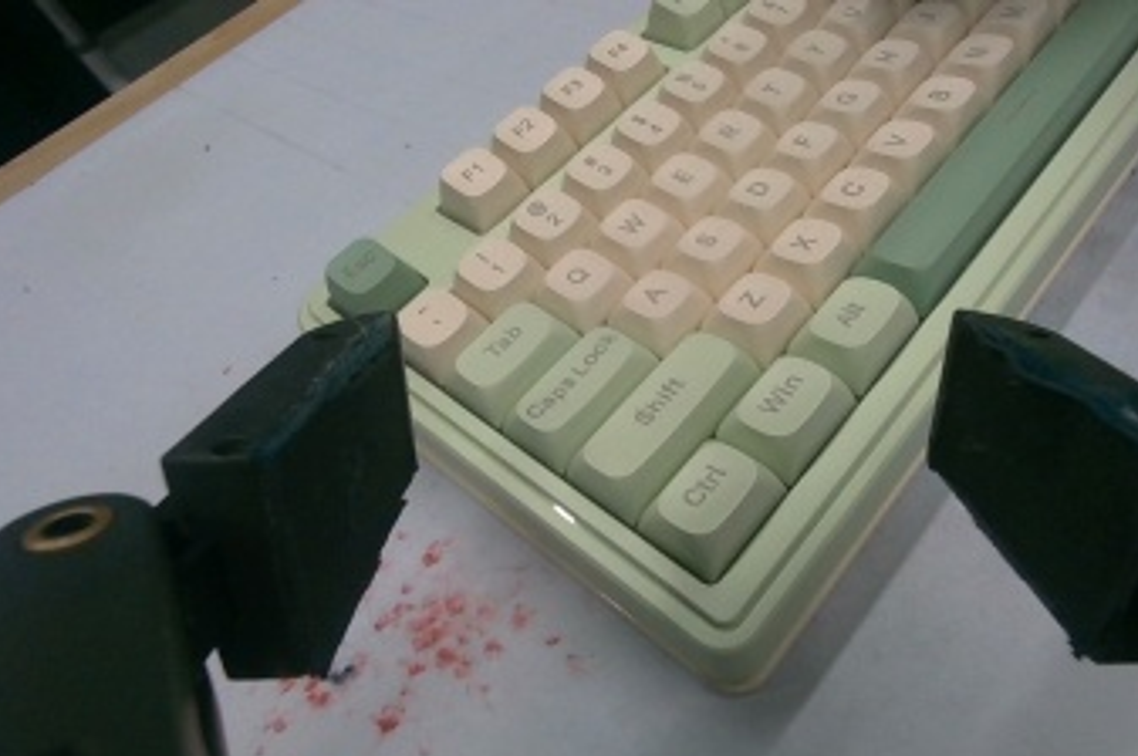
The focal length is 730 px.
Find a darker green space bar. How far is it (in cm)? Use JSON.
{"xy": [920, 254], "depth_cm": 15.0}
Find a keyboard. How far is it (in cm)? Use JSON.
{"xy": [805, 173], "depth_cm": 17.1}
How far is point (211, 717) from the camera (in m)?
0.056
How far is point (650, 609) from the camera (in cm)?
13.0
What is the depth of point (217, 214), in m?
0.279
